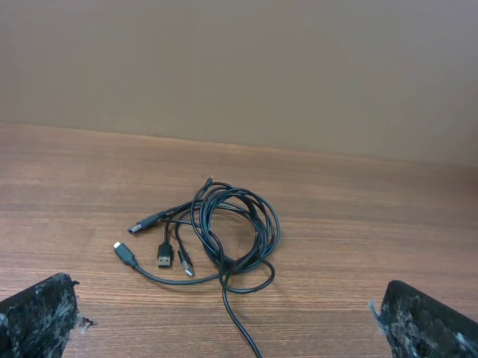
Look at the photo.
right shift needed to reach the small plug at <165, 249>? Return JSON. -> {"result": false}
would 100 mm of forward travel leave the gripper short of the small plug at <165, 249>
Return JSON. -> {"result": true}
